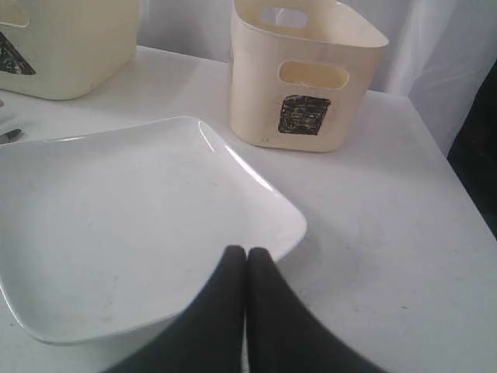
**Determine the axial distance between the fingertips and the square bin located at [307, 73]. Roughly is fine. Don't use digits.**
Fourteen inches.

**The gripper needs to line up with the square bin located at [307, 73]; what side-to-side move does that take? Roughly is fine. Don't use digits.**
Right by three inches.

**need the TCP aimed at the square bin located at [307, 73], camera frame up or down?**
Up.

